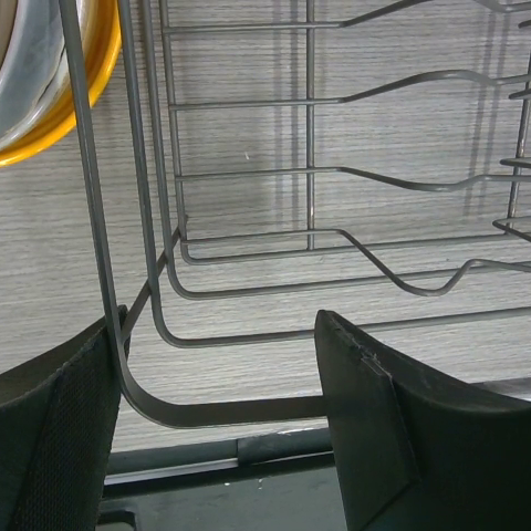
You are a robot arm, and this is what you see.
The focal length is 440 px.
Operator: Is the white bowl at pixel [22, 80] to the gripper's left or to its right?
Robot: left
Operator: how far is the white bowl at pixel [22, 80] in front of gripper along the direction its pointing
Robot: 1.9 cm
